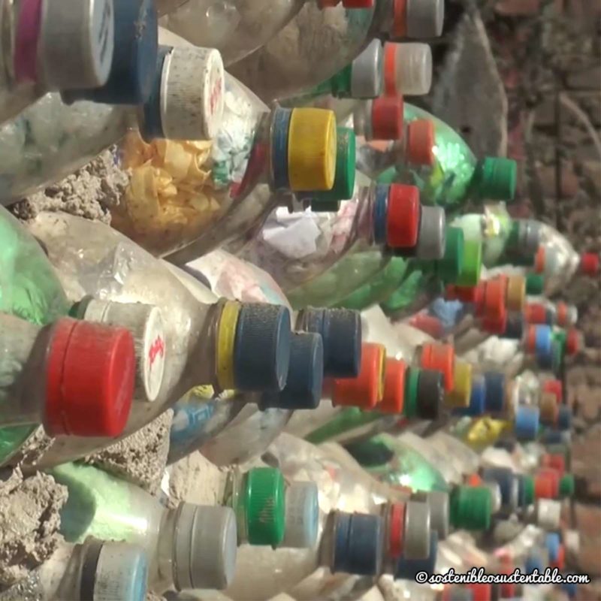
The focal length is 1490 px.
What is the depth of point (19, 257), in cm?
44.5
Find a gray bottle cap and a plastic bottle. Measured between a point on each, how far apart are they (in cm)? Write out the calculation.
Gray bottle cap: at (204, 547), depth ≈ 54.4 cm
Plastic bottle: at (181, 317), depth ≈ 51.2 cm
Difference in the image plane ≈ 8.4 cm
Depth difference = 54.4 - 51.2 = 3.2 cm
Distance = sqrt(difference in the image plane^2 + depth difference^2) = sqrt(8.4^2 + 3.2^2) = 9.0 cm
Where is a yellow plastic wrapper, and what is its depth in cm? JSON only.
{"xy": [167, 192], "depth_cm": 56.6}
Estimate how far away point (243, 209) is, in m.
0.606
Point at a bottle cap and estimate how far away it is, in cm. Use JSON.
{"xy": [89, 380], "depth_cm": 40.0}
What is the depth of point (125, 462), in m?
0.548
